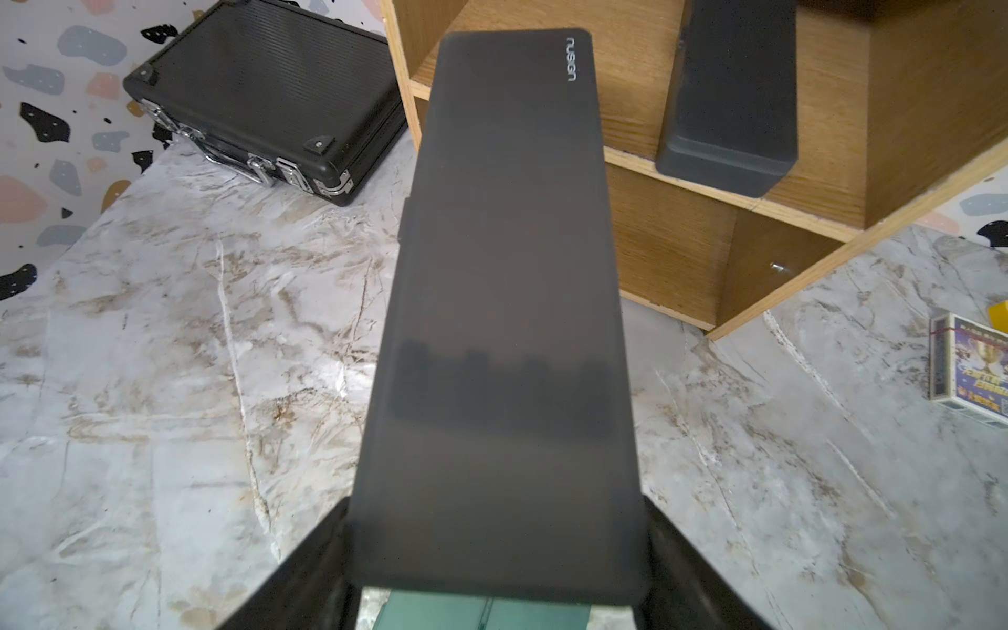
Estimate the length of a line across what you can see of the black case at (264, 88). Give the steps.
Real size ≈ 31.1 cm
Opposite edges: (161, 50), (395, 138)
Size in the image = √((395 - 161)² + (138 - 50)²) = 250 px
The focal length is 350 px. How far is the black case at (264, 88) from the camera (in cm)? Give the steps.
Distance = focal length · real size / size in the image = 350 · 31.1 / 250 = 43.5 cm
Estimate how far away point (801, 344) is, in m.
0.359
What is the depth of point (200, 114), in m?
0.398
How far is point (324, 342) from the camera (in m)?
0.362
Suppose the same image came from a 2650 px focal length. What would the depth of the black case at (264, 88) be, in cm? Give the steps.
Distance = focal length · real size / size in the image = 2650 · 31.1 / 250 = 329.7 cm
